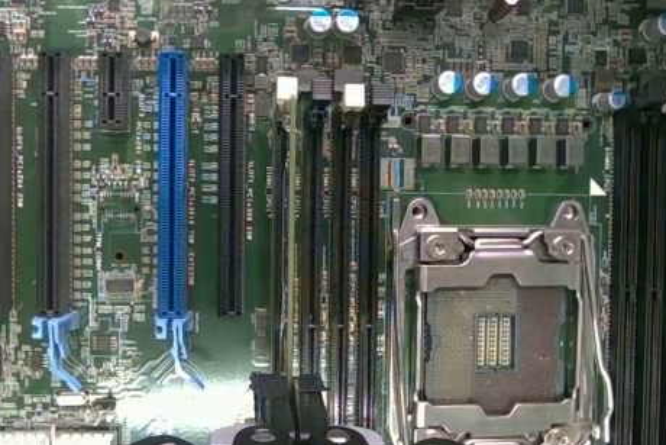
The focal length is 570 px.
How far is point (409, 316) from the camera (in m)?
0.20
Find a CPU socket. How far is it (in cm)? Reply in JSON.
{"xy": [492, 342], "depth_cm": 20.5}
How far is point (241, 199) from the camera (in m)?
0.20
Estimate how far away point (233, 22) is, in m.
0.20
